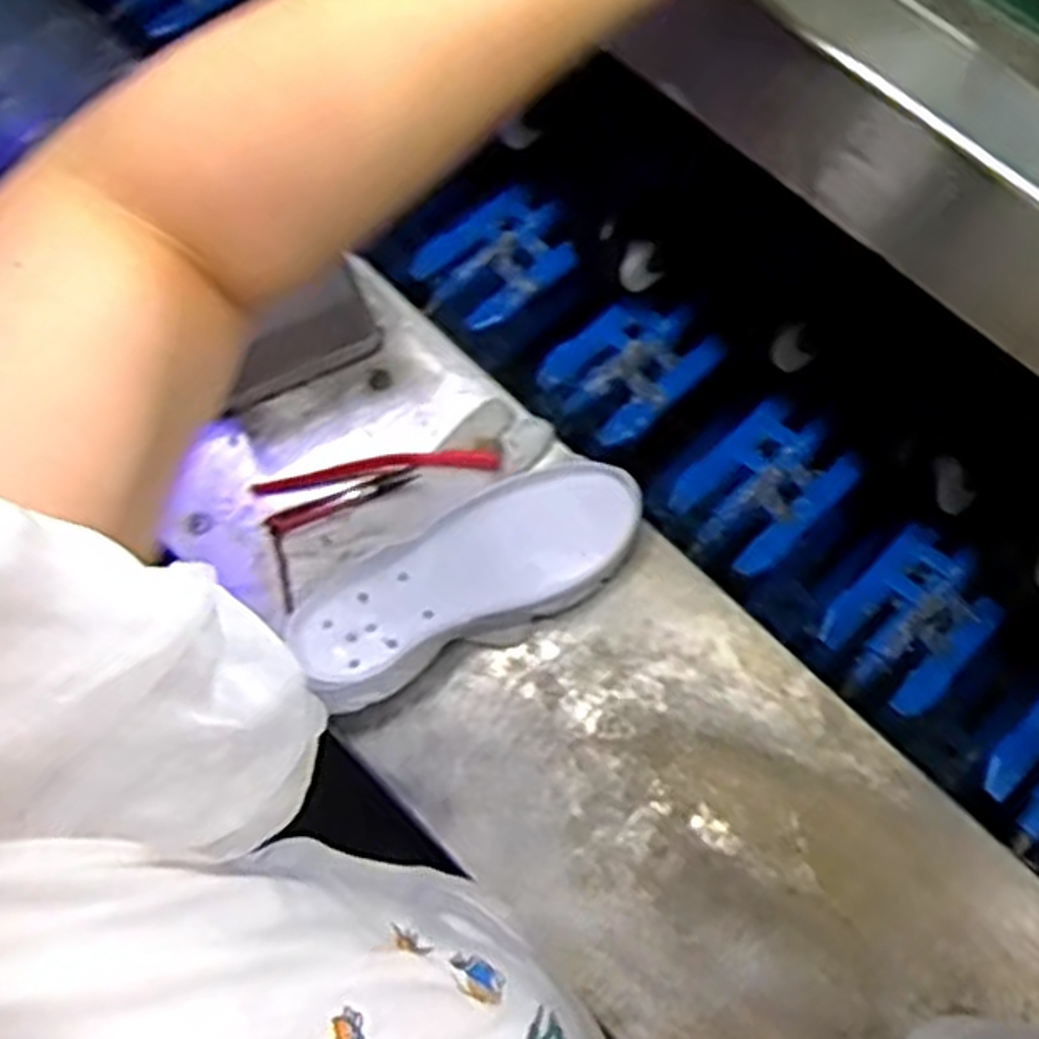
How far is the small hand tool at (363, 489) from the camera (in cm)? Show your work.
Edges: (265, 520), (501, 461)
Real size parallel to the image plane ≈ 16.6 cm
Size in the image = √((501 − 265)² + (520 − 461)²) = 243 px
Focal length ≈ 1050 px
Distance from the camera = focal length × real size ÷ size in the image = 1050 × 16.6 ÷ 243 = 71.7 cm
